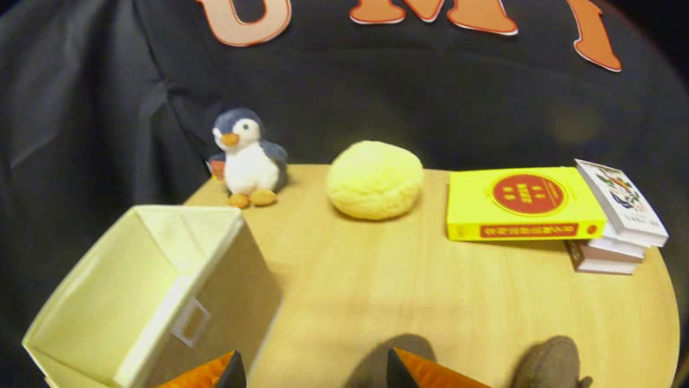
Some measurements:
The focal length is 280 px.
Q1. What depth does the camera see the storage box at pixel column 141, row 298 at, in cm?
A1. 29.2 cm

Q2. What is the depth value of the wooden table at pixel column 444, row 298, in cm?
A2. 32.4 cm

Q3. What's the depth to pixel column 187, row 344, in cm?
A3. 16.7 cm

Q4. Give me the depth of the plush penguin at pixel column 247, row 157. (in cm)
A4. 52.8 cm

